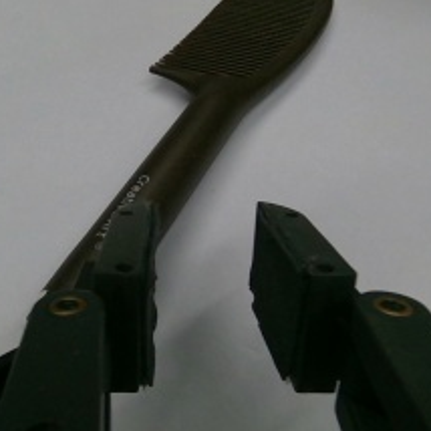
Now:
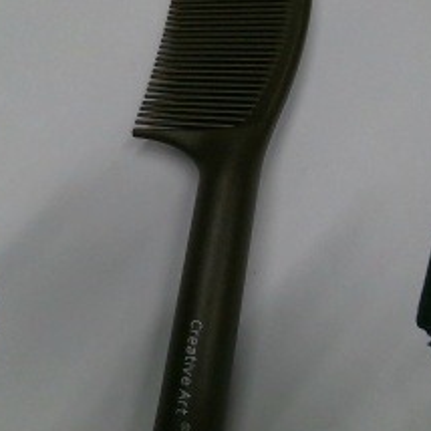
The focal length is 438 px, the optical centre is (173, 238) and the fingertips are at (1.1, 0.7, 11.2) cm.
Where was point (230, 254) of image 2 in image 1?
[196, 146]
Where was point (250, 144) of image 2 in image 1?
[241, 89]
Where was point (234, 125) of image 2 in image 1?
[234, 76]
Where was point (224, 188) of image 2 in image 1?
[209, 106]
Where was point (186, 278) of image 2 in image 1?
[150, 154]
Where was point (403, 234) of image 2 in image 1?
[344, 200]
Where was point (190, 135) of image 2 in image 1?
[194, 75]
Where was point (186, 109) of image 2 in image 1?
[199, 60]
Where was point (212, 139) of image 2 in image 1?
[211, 80]
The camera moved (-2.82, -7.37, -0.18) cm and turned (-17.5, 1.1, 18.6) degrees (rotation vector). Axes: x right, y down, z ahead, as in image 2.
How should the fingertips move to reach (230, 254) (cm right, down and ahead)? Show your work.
Same point in image 1: (196, 146)
Lens distortion: small
Without the rotation = (196, 146) rotated by (17.5, -1.1, -18.6) degrees = (132, -7)
Parallax in y = -7 - 254 = -261 px
Pixels from centre = -7 - 238 = -245 px
Depth = (focal length * move down - pixels from centre * move ahead) / parallax = (438 * (-7.37) - (-245) * (-0.18)) / (-261) = (-3228.06 - 44.1) / (-261) = -3272.16 / (-261) = 12.5 cm
Right of the camera = (x - centre x) * depth / focal length = (230 - 173) * 12.5 / 438 = 1.6 cm
Down from the camera = (y - centre y) * depth / focal length = (254 - 238) * 12.5 / 438 = 0.5 cm
From the fingertips = (right, down, depth) - fingertips = (1.6, 0.5, 12.5) - (1.1, 0.7, 11.2) = (0.5, -0.2, 1.3) cm
Between the fingers? maybe
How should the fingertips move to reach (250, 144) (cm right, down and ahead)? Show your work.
Same point in image 1: (241, 89)
Lens distortion: small
Without the rotation = (241, 89) rotated by (17.5, -1.1, -18.6) degrees = (160, -97)
Parallax in y = -97 - 144 = -241 px
Pixels from centre = -97 - 238 = -335 px
Depth = (focal length * move down - pixels from centre * move ahead) / parallax = (438 * (-7.37) - (-335) * (-0.18)) / (-241) = (-3228.06 - 60.3) / (-241) = -3288.36 / (-241) = 13.6 cm
Right of the camera = (x - centre x) * depth / focal length = (250 - 173) * 13.6 / 438 = 2.4 cm
Down from the camera = (y - centre y) * depth / focal length = (144 - 238) * 13.6 / 438 = -2.9 cm
From the fingertips = (right, down, depth) - fingertips = (2.4, -2.9, 13.6) - (1.1, 0.7, 11.2) = (1.3, -3.6, 2.4) cm
Between the fingers? no
